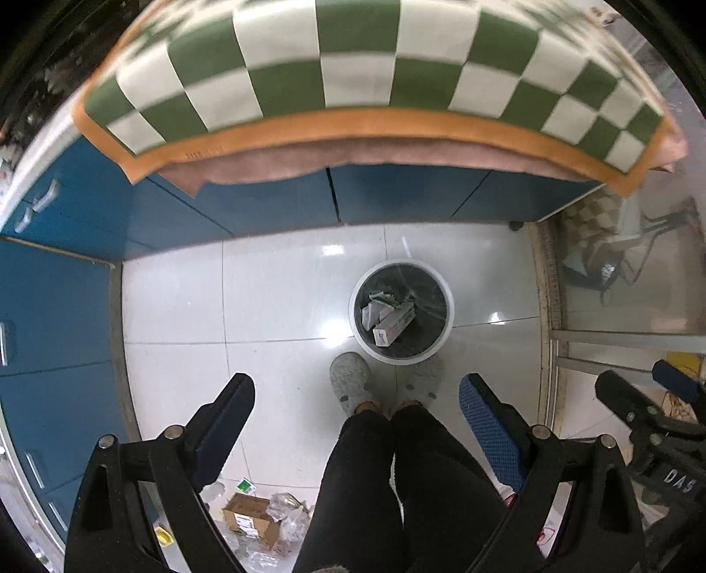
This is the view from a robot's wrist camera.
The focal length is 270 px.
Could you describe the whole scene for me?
The view looks down at a white tiled floor bordered by blue cabinets, with a green and white checked cloth hanging at the top. A round bin with a few boxes inside sits in front of a person in black trousers and grey shoes. A cardboard box and clear plastic lie on the floor at the lower left, and there is a glass panel on the right.
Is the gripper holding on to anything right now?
No, nothing
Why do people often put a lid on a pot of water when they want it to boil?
The lid traps heat and steam, so the water boils sooner.
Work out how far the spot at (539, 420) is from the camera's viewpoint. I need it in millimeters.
About 849 millimeters.
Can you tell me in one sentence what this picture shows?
A downward view shows someone's legs and grey shoes on a white tiled floor beside a round bin, with black gripper parts at the lower sides and a checked cloth over blue cabinets.
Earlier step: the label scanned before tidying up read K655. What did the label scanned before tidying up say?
The scanned label read K655.
